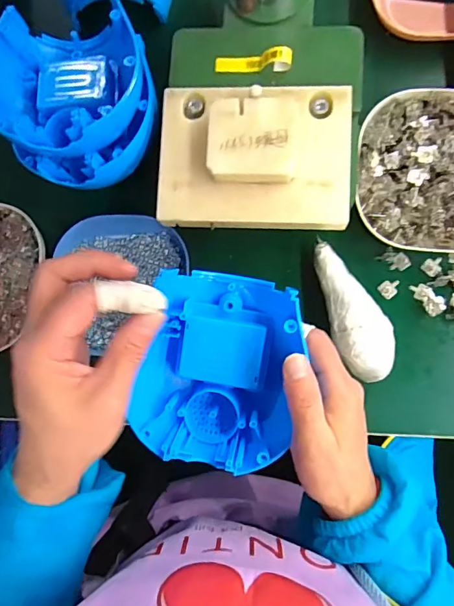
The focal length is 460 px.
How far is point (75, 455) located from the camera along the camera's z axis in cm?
26.3

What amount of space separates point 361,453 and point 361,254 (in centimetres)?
17.9

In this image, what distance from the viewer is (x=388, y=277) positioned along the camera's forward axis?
0.415 meters

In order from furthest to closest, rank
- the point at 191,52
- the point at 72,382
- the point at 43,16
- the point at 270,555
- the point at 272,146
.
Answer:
the point at 43,16 > the point at 191,52 > the point at 272,146 > the point at 270,555 > the point at 72,382

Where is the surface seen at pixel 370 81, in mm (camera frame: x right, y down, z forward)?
(132, -205, 423)

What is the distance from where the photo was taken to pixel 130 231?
440 mm

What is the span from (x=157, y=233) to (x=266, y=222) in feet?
0.409

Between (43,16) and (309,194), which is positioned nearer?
(309,194)

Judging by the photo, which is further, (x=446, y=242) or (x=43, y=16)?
(x=43, y=16)

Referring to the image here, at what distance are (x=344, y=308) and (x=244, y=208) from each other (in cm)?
11.9

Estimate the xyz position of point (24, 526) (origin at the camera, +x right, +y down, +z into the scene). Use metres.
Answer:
(-0.124, 0.137, 0.280)

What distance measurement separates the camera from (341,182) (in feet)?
1.140

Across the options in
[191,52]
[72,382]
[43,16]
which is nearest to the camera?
[72,382]

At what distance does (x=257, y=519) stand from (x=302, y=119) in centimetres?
35.0

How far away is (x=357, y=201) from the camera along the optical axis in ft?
1.305

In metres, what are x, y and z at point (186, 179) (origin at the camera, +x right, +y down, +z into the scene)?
(-0.032, -0.098, 0.360)

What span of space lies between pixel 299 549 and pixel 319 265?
0.223 m

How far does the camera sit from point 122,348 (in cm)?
26.8

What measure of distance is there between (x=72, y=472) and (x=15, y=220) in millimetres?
265

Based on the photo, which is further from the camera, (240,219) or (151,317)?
(240,219)

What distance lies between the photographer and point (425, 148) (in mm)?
394

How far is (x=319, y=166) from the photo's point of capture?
1.161 feet

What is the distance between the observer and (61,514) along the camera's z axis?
28.9 centimetres
